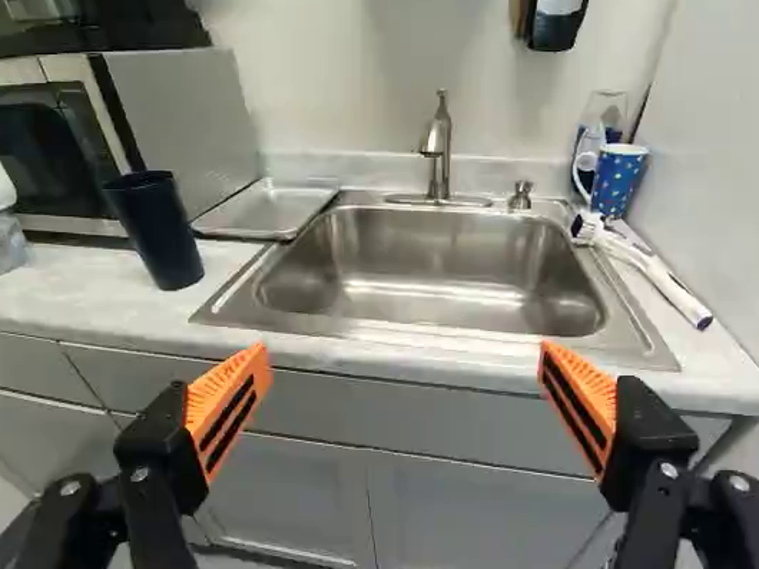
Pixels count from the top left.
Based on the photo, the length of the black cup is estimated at 17.9 cm.
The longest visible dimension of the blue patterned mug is 14.4 cm.
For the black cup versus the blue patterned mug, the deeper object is the blue patterned mug.
